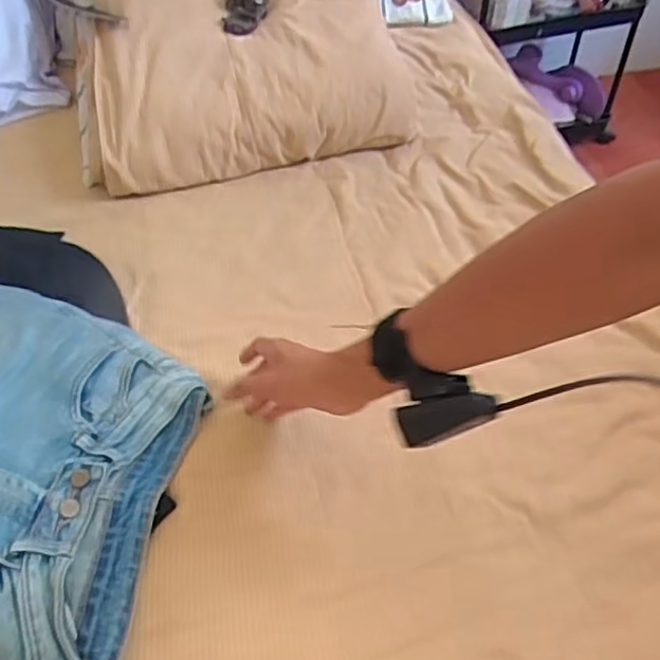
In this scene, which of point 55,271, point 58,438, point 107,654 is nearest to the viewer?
point 107,654

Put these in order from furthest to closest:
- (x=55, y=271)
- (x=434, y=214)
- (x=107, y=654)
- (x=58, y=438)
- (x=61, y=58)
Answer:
(x=61, y=58) > (x=434, y=214) > (x=55, y=271) > (x=58, y=438) > (x=107, y=654)

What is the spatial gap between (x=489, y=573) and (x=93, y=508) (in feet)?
1.095

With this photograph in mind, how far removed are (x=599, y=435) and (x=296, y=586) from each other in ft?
1.040

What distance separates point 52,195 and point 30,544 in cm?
50.0

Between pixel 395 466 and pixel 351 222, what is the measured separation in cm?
34.6

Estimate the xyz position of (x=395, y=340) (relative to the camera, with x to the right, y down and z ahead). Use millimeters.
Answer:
(44, 6, 465)

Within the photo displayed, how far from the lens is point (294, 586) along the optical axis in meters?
0.546

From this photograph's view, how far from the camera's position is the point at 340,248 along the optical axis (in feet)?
2.668

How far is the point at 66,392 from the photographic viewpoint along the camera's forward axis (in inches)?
25.43

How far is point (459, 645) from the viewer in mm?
519

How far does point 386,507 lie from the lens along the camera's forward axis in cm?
59.1

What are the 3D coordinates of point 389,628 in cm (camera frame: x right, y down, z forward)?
(4.5, 22.9, 52.8)

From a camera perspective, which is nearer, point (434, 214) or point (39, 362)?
point (39, 362)

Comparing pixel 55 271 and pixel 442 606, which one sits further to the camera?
pixel 55 271

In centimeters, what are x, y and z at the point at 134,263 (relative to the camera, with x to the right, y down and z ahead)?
(-23.3, -7.9, 78.3)

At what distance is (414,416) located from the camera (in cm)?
47.9

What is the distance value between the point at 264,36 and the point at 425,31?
0.299 meters

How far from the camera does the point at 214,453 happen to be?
626 mm

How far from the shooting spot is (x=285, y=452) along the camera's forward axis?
2.063 ft

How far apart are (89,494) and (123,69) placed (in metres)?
0.586

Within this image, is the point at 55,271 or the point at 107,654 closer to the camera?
the point at 107,654

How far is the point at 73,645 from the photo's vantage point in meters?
0.491
